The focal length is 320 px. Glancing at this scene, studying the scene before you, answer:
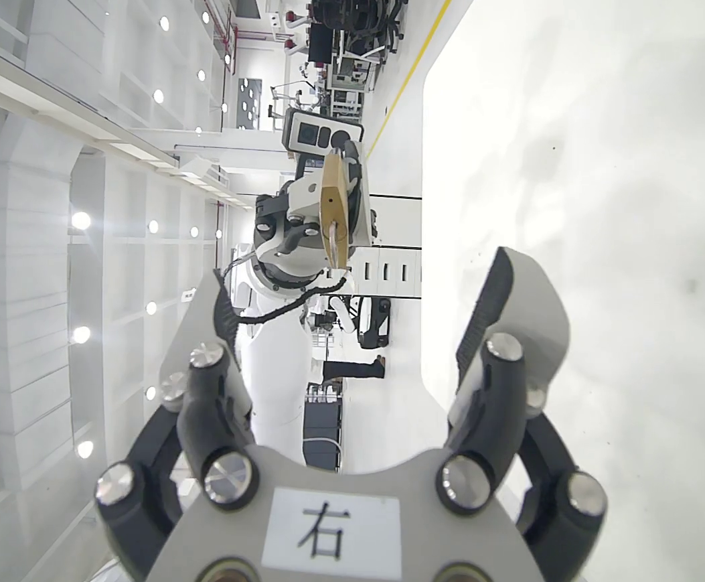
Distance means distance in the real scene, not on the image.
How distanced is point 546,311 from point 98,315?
4890 mm

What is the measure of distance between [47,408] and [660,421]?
4.704 metres

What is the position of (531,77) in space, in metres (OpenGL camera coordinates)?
(0.177, 0.208, -0.292)

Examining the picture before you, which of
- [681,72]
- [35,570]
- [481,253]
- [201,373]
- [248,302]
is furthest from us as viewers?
[35,570]

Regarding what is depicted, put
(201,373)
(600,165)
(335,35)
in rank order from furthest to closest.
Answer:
(335,35) → (600,165) → (201,373)

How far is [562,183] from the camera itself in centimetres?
26.3

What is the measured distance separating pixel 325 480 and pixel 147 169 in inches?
217.18

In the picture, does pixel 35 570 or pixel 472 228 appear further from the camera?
pixel 35 570

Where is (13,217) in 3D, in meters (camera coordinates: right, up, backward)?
(-3.162, 0.660, -2.596)

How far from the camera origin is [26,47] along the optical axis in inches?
93.59

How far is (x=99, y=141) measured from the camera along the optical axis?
3.264 m

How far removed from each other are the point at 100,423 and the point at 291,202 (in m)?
5.154

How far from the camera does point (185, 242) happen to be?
588.3 cm

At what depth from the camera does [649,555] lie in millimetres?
197

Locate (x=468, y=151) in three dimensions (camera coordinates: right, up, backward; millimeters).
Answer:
(162, 190, -423)

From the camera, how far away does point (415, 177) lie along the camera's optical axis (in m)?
3.125

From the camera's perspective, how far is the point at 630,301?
210mm

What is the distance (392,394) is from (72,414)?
3793 millimetres

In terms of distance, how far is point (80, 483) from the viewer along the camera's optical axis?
3.675 metres

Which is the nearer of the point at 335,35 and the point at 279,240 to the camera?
the point at 279,240

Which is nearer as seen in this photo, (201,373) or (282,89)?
(201,373)

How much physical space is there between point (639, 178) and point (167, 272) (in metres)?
6.136

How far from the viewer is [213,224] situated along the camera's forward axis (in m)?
6.377
